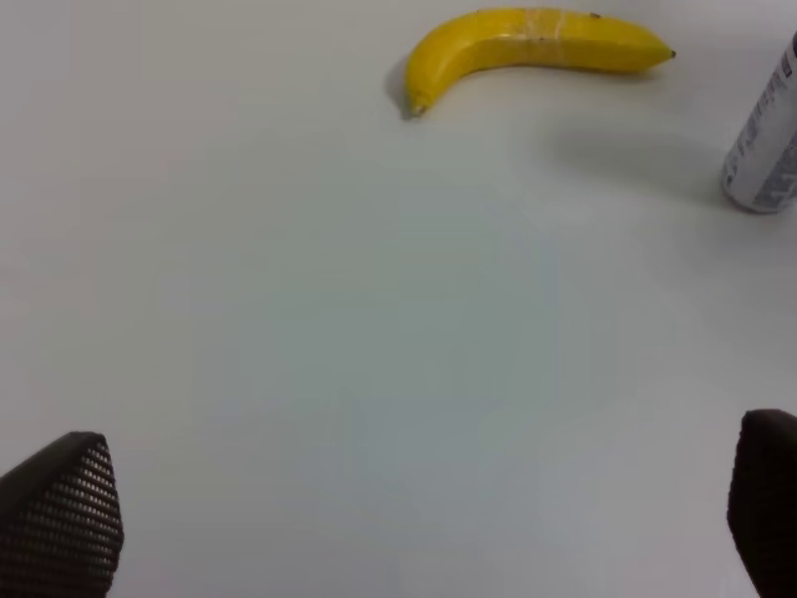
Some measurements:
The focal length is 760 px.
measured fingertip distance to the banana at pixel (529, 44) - 16.7 in
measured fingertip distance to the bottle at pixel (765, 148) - 14.7 in
